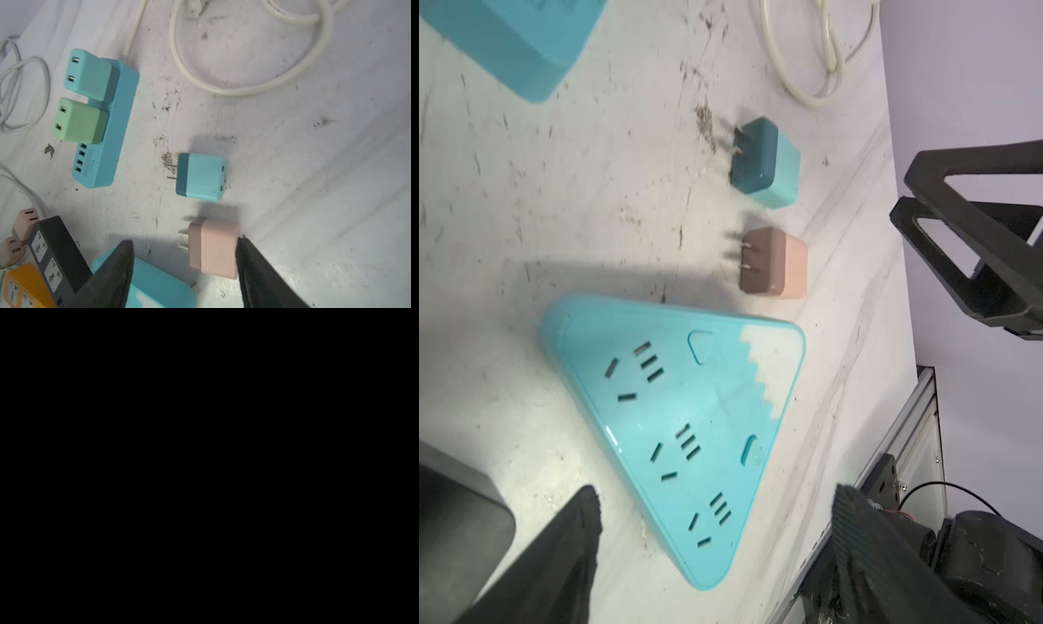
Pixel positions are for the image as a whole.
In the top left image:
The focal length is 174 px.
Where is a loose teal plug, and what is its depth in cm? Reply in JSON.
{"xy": [201, 177], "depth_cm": 16.6}
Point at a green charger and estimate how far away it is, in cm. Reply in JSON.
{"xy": [80, 121], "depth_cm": 18.7}
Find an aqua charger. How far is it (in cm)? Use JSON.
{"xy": [89, 75], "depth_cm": 17.8}
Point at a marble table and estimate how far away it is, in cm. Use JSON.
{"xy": [312, 160], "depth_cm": 15.0}
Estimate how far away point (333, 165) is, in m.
0.144
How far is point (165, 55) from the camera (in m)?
0.221
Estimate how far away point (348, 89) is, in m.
0.142
